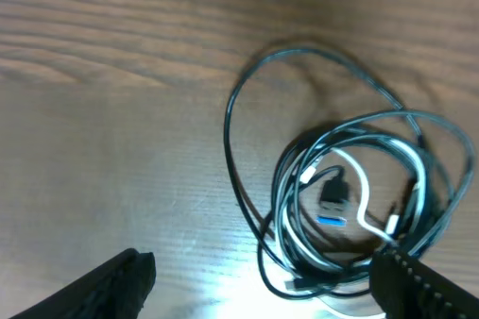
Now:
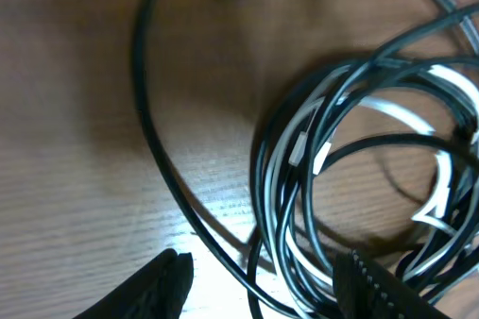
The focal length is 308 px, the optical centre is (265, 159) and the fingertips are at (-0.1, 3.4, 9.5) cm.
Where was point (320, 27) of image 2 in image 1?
[325, 108]
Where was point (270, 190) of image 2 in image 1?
[281, 190]
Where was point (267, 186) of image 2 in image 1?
[280, 187]
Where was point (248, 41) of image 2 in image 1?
[284, 110]
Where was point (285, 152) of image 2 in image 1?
[293, 169]
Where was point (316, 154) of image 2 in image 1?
[302, 172]
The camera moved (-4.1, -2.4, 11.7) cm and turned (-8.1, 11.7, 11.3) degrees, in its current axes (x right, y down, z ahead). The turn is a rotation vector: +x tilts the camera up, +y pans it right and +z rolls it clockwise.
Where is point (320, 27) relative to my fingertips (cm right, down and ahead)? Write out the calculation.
Match in image 1: (325, 108)
Lens distortion: small
Without the rotation = (325, 108) rotated by (8.1, -11.7, -11.3) degrees = (247, 58)
Disparity in x = 247 - 320 = -73 px
Pixels from centre = 247 - 265 = -18 px
Depth = (focal length * move right - pixels from centre * move ahead) / disparity = (308 * (-4.1) - (-18) * 11.7) / (-73) = (-1262.8 - (-210.6)) / (-73) = -1052.2 / (-73) = 14.4 cm
Right of the camera = (x - centre x) * depth / focal length = (320 - 265) * 14.4 / 308 = 2.6 cm
Down from the camera = (y - centre y) * depth / focal length = (27 - 159) * 14.4 / 308 = -6.2 cm
From the fingertips = (right, down, depth) - fingertips = (2.6, -6.2, 14.4) - (-0.1, 3.4, 9.5) = (2.7, -9.6, 4.9) cm
If I closed now, would that point be between the fingertips? no
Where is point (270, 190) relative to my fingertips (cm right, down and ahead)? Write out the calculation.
Match in image 1: (281, 190)
Lens distortion: small
Without the rotation = (281, 190) rotated by (8.1, -11.7, -11.3) degrees = (220, 149)
Disparity in x = 220 - 270 = -50 px
Pixels from centre = 220 - 265 = -45 px
Depth = (focal length * move right - pixels from centre * move ahead) / disparity = (308 * (-4.1) - (-45) * 11.7) / (-50) = (-1262.8 - (-526.5)) / (-50) = -736.3 / (-50) = 14.7 cm
Right of the camera = (x - centre x) * depth / focal length = (270 - 265) * 14.7 / 308 = 0.2 cm
Down from the camera = (y - centre y) * depth / focal length = (190 - 159) * 14.7 / 308 = 1.5 cm
From the fingertips = (right, down, depth) - fingertips = (0.2, 1.5, 14.7) - (-0.1, 3.4, 9.5) = (0.3, -1.9, 5.2) cm
If I closed now, would that point be between the fingertips? no
